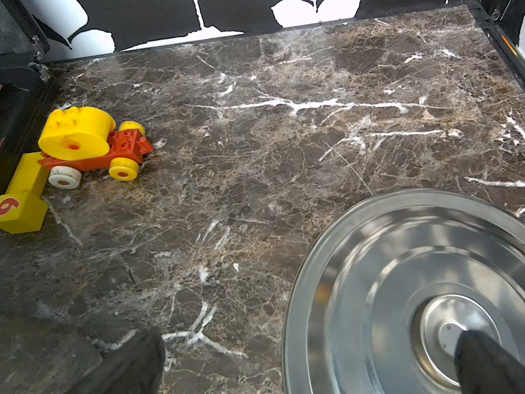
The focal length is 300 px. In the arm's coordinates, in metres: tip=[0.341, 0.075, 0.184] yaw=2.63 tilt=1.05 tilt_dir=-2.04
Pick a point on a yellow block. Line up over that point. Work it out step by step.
Yellow block: pixel (18, 205)
Going straight down, the gripper lands at: (324, 367)
Error right in the image ≈ -0.296 m
Error up in the image ≈ 0.124 m
Image right, in the arm's axes = (cos(yaw), sin(yaw)) = (cos(2.63), sin(2.63)) = (-0.872, 0.490)
Image up, in the arm's axes = (-sin(yaw), cos(yaw)) = (-0.490, -0.872)
Move = error right × image right + error up × image up = -0.296 × (-0.872, 0.490) + 0.124 × (-0.490, -0.872) = (0.197, -0.253) m
Target = tip + move = (0.341, 0.075) + (0.197, -0.253) = (0.538, -0.178) m
Length of the move = √(0.197² + (-0.253)²) = 0.321 m
Lined up before the move (within 0.02 m)? 0.321 ≥ 0.02, so no
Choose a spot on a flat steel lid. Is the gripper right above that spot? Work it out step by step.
Flat steel lid: pixel (393, 266)
Going straight down, the gripper lands at: (324, 367)
Error right in the image ≈ 0.063 m
Error up in the image ≈ 0.070 m
Image right, in the arm's axes = (cos(yaw), sin(yaw)) = (cos(2.63), sin(2.63)) = (-0.872, 0.490)
Image up, in the arm's axes = (-sin(yaw), cos(yaw)) = (-0.490, -0.872)
Move = error right × image right + error up × image up = 0.063 × (-0.872, 0.490) + 0.070 × (-0.490, -0.872) = (-0.089, -0.030) m
Target = tip + move = (0.341, 0.075) + (-0.089, -0.030) = (0.252, 0.045) m
Length of the move = √((-0.089)² + (-0.030)²) = 0.094 m
Lined up (within 0.02 m)? 0.094 ≥ 0.02, so no
